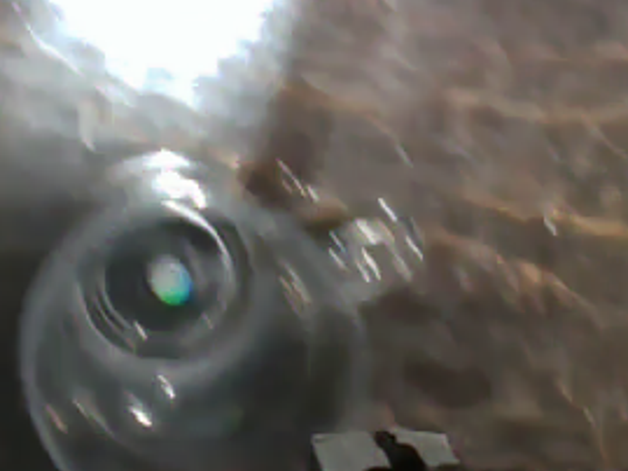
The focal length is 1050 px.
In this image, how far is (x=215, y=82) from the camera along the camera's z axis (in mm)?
396

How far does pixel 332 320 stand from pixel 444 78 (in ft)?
0.340

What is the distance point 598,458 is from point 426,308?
9.9 cm

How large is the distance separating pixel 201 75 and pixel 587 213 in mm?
163

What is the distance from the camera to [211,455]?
0.417 meters

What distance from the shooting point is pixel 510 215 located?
0.429m

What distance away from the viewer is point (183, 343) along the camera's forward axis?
408 millimetres

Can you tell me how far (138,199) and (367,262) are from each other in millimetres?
93

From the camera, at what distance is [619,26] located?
0.427 m

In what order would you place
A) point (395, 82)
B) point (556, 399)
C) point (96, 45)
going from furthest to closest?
point (556, 399) → point (395, 82) → point (96, 45)

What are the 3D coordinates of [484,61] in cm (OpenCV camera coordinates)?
(6.5, -6.7, 41.8)

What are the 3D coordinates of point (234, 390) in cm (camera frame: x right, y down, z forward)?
(-3.1, 6.1, 41.5)

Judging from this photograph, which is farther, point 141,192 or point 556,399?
point 556,399

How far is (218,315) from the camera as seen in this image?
1.344 ft

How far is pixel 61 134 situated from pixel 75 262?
0.161ft

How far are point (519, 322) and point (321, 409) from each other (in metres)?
0.087

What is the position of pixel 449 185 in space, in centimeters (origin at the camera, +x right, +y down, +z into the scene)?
(5.3, -2.0, 42.2)

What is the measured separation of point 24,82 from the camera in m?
0.381

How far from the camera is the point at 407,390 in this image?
43.1cm

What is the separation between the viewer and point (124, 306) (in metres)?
0.401

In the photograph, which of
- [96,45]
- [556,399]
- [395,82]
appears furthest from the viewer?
[556,399]

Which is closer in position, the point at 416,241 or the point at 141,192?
the point at 141,192
